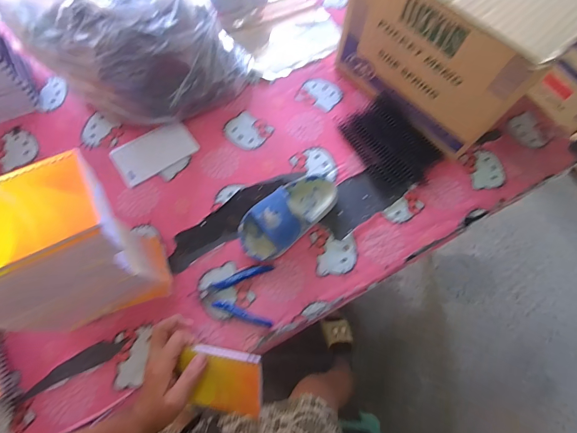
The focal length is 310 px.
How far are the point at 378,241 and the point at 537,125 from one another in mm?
413

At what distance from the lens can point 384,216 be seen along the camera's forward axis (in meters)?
0.526

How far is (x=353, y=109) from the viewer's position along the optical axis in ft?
1.984

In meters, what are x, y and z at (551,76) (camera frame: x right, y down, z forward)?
(1.230, -0.656, 1.472)

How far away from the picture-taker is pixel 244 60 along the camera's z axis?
23.51 inches

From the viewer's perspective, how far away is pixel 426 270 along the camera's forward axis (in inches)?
53.17

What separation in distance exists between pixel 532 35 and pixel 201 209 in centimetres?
45.3

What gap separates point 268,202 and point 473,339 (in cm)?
123.5

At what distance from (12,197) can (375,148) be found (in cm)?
49.7

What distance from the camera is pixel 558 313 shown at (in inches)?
52.93

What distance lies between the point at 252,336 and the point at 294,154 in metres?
0.311

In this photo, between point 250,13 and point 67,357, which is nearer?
point 67,357

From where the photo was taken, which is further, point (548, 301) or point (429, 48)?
point (548, 301)

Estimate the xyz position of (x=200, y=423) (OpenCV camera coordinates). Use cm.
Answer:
(-17.5, 40.9, 62.2)

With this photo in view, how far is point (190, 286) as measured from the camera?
1.546 feet

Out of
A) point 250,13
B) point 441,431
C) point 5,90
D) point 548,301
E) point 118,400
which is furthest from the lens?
point 548,301

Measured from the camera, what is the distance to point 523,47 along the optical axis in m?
0.258

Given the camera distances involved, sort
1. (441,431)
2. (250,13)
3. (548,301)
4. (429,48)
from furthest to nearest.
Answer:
(548,301), (441,431), (250,13), (429,48)

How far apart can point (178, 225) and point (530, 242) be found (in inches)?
62.53

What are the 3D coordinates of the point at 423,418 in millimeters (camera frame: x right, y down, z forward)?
(523, 781, 1217)

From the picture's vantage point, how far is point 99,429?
0.335m

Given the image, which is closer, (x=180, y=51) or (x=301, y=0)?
(x=180, y=51)

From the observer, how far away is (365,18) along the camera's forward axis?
1.695 ft
